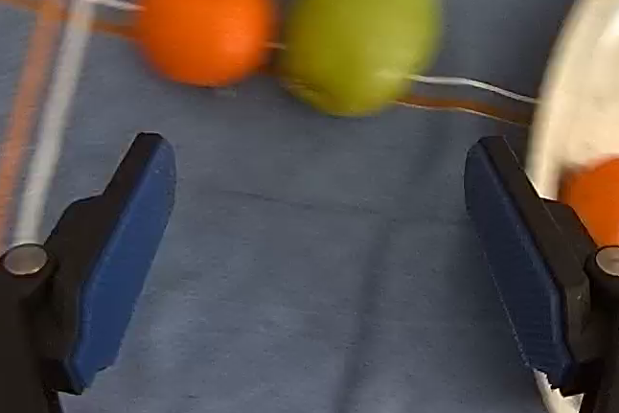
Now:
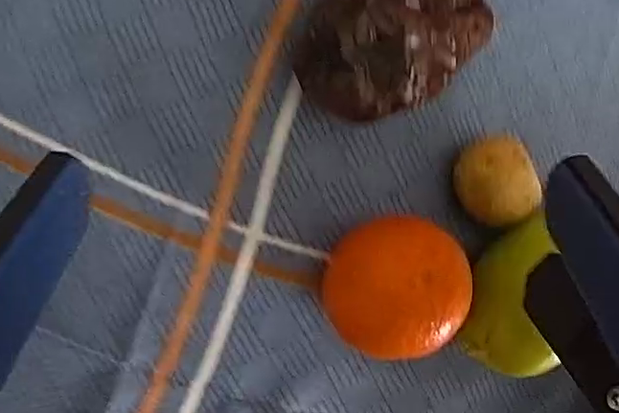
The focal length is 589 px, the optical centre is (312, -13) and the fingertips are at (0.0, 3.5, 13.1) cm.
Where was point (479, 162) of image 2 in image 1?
out of view
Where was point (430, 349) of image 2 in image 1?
[233, 68]
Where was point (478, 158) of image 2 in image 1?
out of view
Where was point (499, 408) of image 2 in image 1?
[380, 187]
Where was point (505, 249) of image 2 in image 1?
out of view
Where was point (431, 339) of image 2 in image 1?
[227, 53]
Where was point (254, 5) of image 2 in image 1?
out of view
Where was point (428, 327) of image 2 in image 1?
[220, 38]
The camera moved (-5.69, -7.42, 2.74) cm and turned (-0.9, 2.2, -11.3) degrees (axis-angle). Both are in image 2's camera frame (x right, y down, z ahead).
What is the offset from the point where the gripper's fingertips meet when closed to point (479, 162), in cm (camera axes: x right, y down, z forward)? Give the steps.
Same point in image 1: out of view, so can't triangulate
Depth by eye: about 14.7 cm
Right of the camera: about 4.4 cm
Down from the camera: about 4.6 cm
From the fingertips = (right, down, depth) - fingertips = (4.4, 4.6, 14.7) - (0.0, 3.5, 13.1) = (4.4, 1.1, 1.6) cm
Would the fingertips close on that exact spot? maybe
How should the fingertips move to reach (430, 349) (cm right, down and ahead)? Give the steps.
Same point in image 1: (233, 68)
Lens distortion: too large to triangulate
Depth by eye: about 12.1 cm
Right of the camera: about 2.8 cm
Down from the camera: about 8.7 cm
From the fingertips = (right, down, depth) - fingertips = (2.8, 8.7, 12.1) - (0.0, 3.5, 13.1) = (2.8, 5.2, -1.0) cm
Would the fingertips close on that exact spot? no
